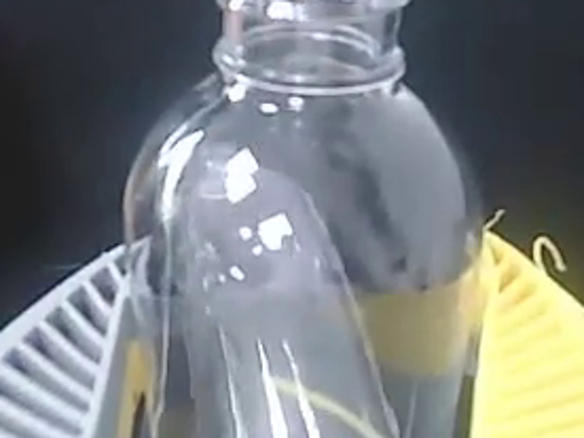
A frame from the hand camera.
Operator: Is the bottle located at <301, 269> more than 0.2 m from where the picture was taken?
Robot: No
Operator: Based on this photo, what's the distance between the point at <204, 197> and the bottle located at <301, 269>? Answer in m.
Robot: 0.014 m
Operator: what depth is the point at <259, 265> at
Answer in m.
Robot: 0.106 m
Operator: Find the depth of the point at <381, 271>. Answer in m.
Robot: 0.107 m
Operator: Guess how far the point at <128, 51> is from the lens. Answer in m.
Robot: 0.328 m
Operator: Estimate the camera's range to the point at <331, 191>. Answer in m.
Robot: 0.106 m
